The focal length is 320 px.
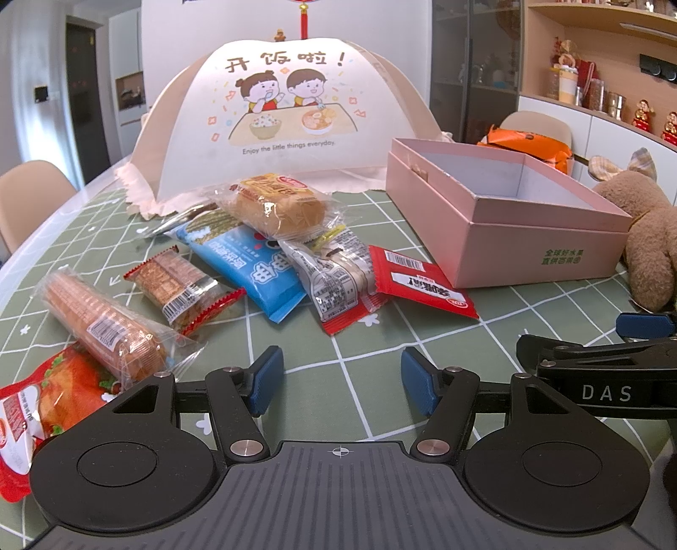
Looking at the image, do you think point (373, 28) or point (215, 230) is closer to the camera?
point (215, 230)

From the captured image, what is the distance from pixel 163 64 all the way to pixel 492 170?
1.94 meters

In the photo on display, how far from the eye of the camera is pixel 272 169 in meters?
0.37

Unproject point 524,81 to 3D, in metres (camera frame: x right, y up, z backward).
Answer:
(0.834, 0.886, -1.024)

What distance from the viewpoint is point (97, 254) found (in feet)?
0.88

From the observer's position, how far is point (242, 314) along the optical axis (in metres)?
0.20

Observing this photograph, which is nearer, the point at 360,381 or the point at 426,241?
the point at 360,381

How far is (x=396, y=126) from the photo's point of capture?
39.4 centimetres

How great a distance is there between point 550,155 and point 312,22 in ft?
5.83

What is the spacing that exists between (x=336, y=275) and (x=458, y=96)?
183.1 cm

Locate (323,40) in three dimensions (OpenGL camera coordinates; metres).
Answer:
(-0.024, 0.387, -0.406)

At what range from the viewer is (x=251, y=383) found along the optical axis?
0.10 meters

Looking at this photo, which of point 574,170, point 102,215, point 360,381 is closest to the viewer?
point 360,381

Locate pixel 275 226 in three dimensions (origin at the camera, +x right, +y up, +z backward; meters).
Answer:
(-0.043, 0.035, -0.208)

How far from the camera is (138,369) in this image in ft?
0.42

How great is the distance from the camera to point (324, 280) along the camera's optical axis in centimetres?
19.1

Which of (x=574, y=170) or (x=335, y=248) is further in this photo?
(x=574, y=170)

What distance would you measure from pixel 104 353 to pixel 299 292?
126mm

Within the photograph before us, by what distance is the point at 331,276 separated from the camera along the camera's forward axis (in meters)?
0.19

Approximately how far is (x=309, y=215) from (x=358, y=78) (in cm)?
29.6

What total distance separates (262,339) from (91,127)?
3918 millimetres

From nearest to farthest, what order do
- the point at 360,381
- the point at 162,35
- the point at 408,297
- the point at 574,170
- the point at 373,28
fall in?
the point at 360,381
the point at 408,297
the point at 574,170
the point at 162,35
the point at 373,28

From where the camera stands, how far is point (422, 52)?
1.63 meters
